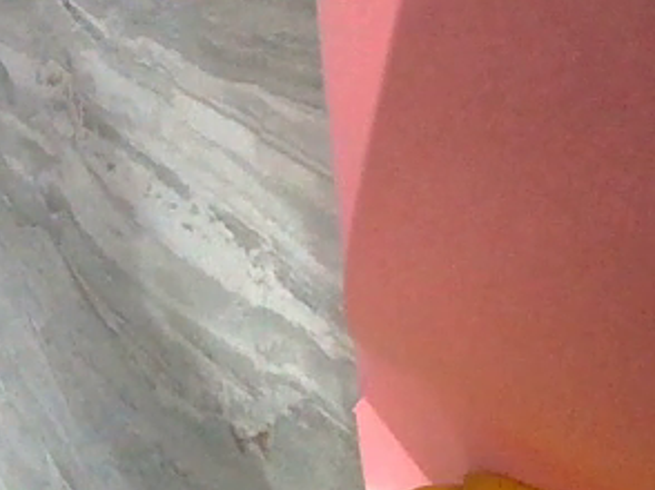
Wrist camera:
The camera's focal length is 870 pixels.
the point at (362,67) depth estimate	4 inches
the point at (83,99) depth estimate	7 inches
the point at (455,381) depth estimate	4 inches
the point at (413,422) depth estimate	4 inches
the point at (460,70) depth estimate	3 inches
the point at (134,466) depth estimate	7 inches
